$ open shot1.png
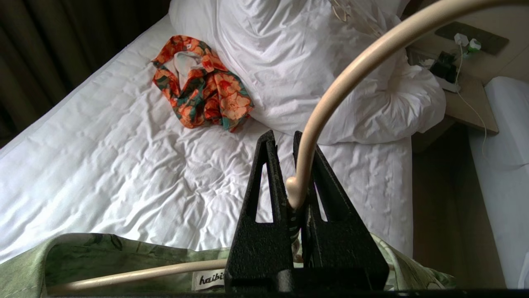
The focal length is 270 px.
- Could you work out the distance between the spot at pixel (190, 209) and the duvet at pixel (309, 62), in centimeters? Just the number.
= 53.9
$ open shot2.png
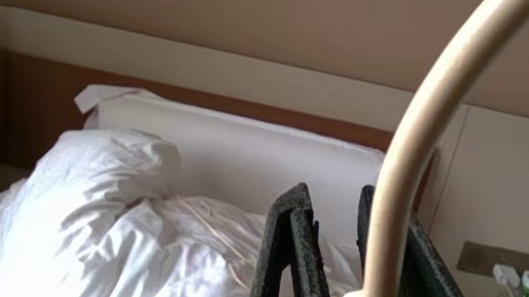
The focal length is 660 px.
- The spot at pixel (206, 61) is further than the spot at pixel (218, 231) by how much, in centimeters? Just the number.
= 56.1
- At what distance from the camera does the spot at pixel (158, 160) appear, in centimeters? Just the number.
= 120.2
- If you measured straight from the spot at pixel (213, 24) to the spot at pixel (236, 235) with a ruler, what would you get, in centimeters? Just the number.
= 69.1
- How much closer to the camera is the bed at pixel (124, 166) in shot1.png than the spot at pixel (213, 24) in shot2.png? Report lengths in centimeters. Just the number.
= 94.7
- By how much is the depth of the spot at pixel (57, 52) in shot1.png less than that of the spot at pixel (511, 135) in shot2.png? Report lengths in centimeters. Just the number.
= 35.8
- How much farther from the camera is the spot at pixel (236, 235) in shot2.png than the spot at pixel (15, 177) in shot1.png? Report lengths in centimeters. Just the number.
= 51.2
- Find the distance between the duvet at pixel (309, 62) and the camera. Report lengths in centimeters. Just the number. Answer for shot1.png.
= 78.7
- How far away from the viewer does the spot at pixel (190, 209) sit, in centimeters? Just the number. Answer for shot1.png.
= 70.4
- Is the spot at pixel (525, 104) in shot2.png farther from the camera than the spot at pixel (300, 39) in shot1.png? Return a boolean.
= True
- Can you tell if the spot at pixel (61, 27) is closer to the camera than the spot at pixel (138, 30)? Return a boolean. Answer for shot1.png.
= True
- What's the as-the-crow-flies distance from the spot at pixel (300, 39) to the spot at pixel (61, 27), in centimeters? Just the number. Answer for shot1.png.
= 123.2
